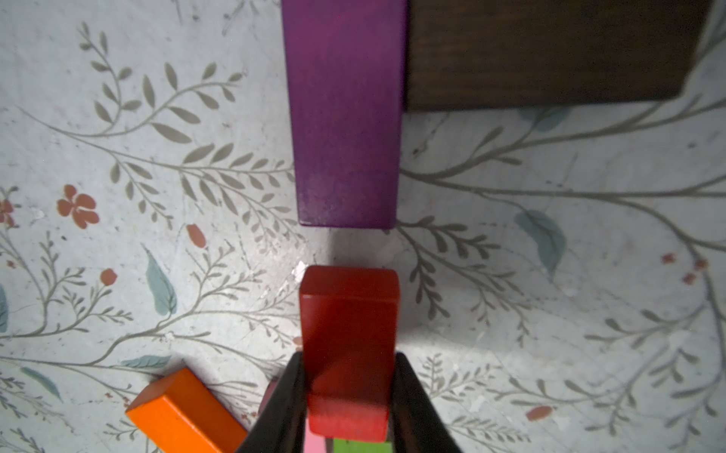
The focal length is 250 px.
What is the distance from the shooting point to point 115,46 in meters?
0.077

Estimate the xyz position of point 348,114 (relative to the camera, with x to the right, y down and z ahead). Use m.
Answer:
(-0.001, -0.025, 0.064)

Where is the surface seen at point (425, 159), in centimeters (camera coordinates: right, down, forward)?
(2.3, -1.8, 7.9)

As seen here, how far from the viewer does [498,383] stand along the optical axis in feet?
0.347

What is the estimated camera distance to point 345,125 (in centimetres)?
6.5

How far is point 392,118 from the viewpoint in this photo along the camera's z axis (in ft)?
0.207

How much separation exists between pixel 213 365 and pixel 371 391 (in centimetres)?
8.2

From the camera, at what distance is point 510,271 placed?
0.089 m

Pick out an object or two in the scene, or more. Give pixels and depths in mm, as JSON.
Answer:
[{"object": "red block", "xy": [350, 325], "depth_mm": 74}, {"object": "dark brown block", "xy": [550, 50], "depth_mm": 55}, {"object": "purple block", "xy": [346, 117], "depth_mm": 64}, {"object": "counter", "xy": [118, 273], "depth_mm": 107}]

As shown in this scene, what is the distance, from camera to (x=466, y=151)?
0.077m

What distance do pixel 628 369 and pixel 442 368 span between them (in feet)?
0.225

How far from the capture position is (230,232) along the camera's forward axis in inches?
3.74

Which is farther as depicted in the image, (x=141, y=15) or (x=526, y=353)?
(x=526, y=353)

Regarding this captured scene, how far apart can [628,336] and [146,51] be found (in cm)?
18.6

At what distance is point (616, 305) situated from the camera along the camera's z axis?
8.9cm

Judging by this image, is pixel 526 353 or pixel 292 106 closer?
pixel 292 106

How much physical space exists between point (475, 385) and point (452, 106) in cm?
10.6

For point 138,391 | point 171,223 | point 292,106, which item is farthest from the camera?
point 138,391
